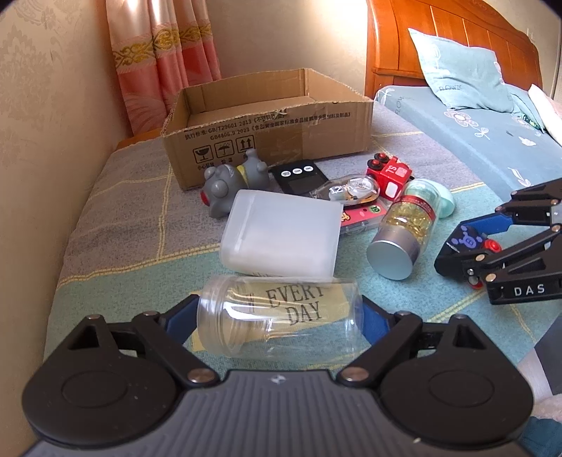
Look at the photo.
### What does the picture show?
A black gripper holds a clear container on a cloth-covered table with a cardboard box and small objects, beside a bed.

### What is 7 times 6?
42

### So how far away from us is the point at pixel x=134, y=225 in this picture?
10 inches

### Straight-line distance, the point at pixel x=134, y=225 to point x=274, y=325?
9 inches

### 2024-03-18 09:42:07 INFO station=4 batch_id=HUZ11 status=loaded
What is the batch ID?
HUZ11

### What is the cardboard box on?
the cloth-covered table

